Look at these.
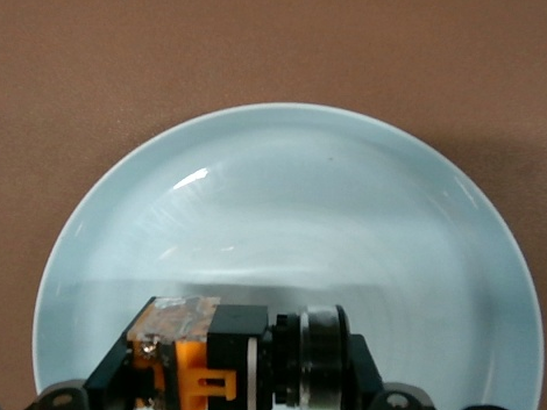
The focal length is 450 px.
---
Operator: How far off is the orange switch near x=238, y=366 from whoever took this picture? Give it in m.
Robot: I'd estimate 0.127 metres.
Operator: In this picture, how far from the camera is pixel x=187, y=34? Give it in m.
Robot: Roughly 0.175 metres.
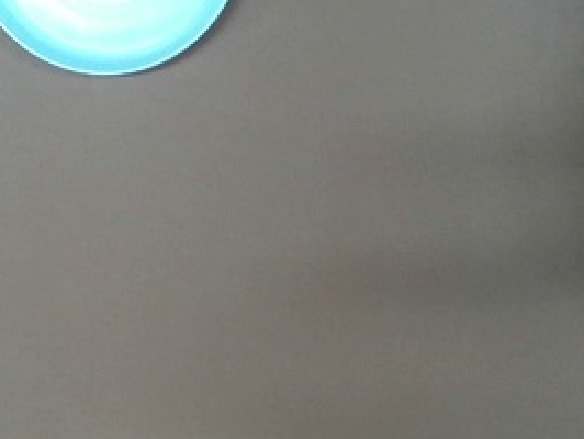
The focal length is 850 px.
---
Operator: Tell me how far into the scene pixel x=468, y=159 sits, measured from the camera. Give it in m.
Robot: The depth is 0.605 metres.
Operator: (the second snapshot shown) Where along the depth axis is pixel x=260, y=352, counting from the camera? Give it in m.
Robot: Roughly 0.622 metres from the viewpoint.
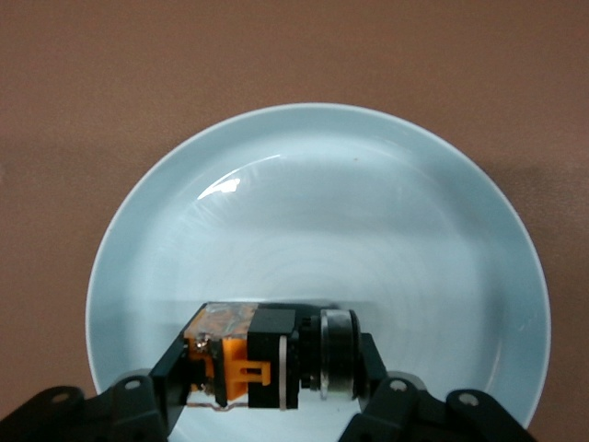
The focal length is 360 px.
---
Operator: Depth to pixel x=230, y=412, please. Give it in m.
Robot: 0.164 metres from the camera.
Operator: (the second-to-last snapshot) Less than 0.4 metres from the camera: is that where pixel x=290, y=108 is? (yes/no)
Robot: No
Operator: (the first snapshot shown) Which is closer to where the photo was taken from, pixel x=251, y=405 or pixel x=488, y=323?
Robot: Pixel x=251, y=405 is nearer the lens.
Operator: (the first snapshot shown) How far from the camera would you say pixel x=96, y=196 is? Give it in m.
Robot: 0.164 metres or so.
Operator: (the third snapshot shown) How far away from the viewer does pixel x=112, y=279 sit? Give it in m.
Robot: Roughly 0.149 metres from the viewpoint.
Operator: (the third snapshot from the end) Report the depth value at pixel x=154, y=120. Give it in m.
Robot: That's 0.179 metres.
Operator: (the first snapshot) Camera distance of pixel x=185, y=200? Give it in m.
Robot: Pixel x=185, y=200 sits about 0.175 metres away.
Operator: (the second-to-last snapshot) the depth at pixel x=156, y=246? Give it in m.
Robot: Its depth is about 0.603 metres.
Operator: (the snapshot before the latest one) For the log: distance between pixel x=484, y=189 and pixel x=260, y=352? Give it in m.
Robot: 0.196 metres
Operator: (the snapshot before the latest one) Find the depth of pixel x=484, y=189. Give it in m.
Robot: Somewhere near 0.610 metres.
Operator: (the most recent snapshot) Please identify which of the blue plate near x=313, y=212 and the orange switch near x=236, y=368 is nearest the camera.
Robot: That's the orange switch.
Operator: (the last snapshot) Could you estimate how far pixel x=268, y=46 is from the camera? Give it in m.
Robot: Roughly 0.150 metres.
